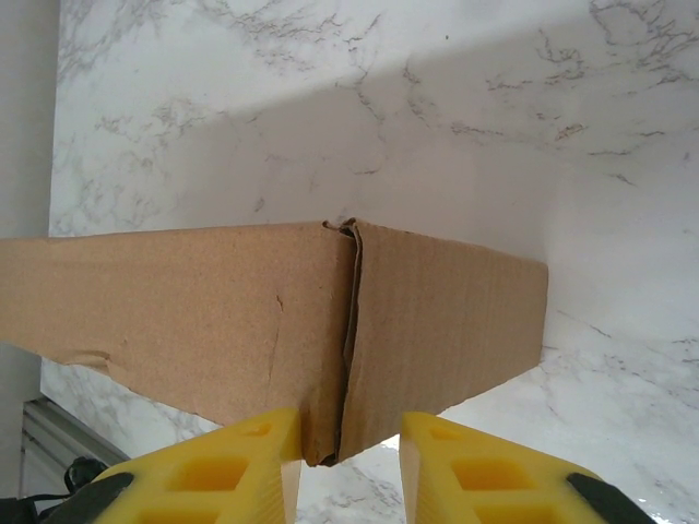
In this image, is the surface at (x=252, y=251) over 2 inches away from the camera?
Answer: Yes
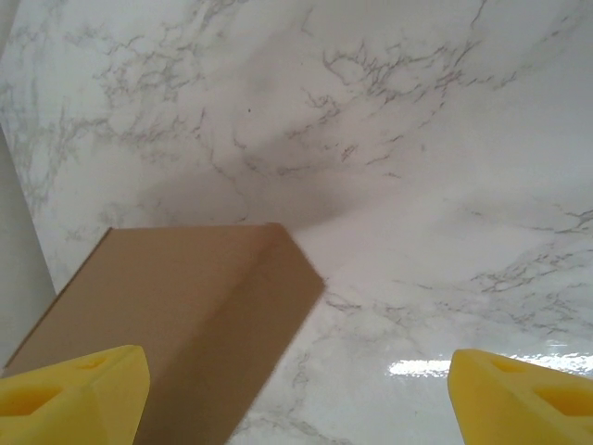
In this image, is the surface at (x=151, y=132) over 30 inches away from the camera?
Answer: No
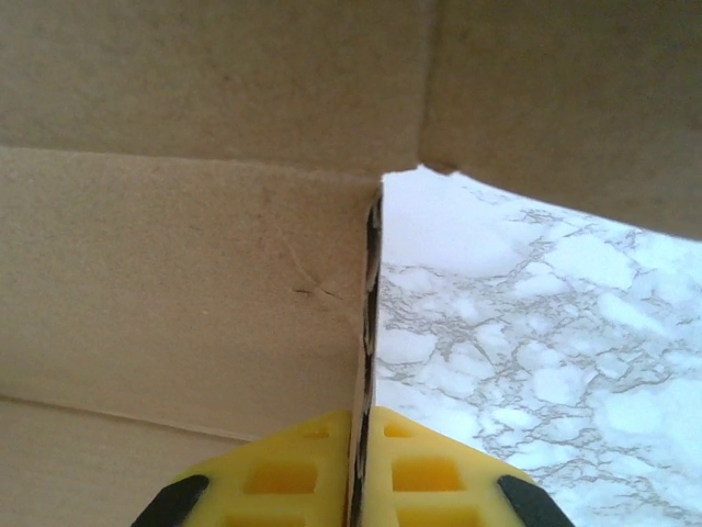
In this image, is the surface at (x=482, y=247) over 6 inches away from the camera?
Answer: Yes
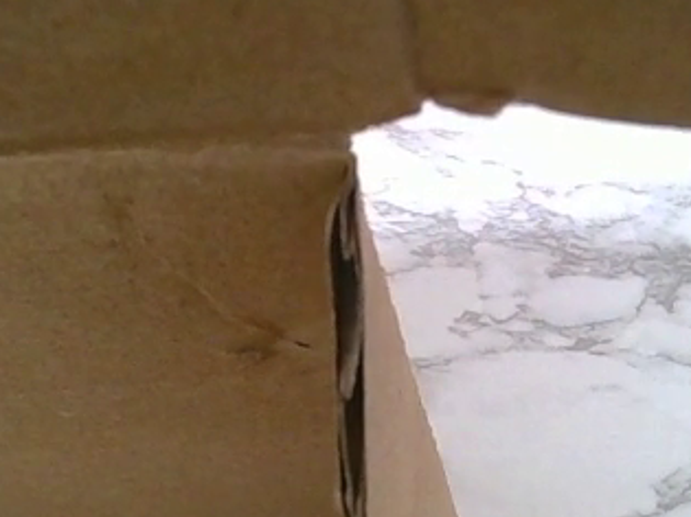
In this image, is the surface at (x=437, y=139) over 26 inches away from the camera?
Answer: No
